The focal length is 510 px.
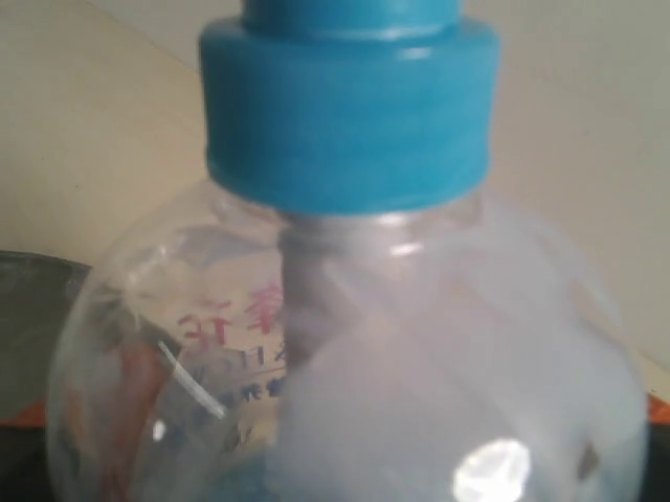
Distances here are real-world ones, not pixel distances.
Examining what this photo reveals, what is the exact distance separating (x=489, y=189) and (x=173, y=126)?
0.30 meters

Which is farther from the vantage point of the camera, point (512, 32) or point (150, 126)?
point (150, 126)

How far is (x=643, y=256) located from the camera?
1.137ft

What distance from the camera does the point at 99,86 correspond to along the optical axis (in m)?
0.53

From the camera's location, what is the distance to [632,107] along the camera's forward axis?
0.32 meters

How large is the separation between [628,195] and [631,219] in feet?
0.05

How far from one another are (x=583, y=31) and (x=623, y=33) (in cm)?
2.3

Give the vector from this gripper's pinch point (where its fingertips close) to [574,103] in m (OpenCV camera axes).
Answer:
(0.156, -0.119, 0.223)

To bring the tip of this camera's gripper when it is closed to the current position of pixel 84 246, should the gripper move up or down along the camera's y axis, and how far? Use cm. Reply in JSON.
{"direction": "up", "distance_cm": 2.5}

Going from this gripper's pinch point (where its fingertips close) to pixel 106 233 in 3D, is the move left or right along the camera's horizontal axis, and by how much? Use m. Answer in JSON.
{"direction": "left", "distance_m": 0.158}

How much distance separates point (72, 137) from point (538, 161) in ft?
1.24

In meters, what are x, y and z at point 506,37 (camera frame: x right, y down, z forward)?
(0.117, -0.134, 0.356)

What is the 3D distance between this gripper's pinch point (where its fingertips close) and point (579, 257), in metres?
0.31

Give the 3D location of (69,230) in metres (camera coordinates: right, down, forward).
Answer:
(-0.178, -0.001, 0.350)

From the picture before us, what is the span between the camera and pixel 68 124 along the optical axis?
458 millimetres

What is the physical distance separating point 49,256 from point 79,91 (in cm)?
27.2

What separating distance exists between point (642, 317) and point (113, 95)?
504 millimetres

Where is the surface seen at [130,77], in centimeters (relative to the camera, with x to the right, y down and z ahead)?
(-22.2, -16.8, 56.5)

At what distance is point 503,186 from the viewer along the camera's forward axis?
1.297 ft

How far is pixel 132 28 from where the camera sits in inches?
25.72

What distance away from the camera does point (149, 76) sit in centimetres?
57.8

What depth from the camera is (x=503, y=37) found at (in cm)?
35.7

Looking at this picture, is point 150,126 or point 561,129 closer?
point 561,129

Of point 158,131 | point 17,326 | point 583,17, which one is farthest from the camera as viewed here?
point 158,131

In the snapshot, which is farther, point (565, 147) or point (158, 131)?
point (158, 131)

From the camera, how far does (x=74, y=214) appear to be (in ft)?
1.19

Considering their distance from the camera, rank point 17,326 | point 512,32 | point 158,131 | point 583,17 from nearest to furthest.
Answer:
point 17,326
point 583,17
point 512,32
point 158,131
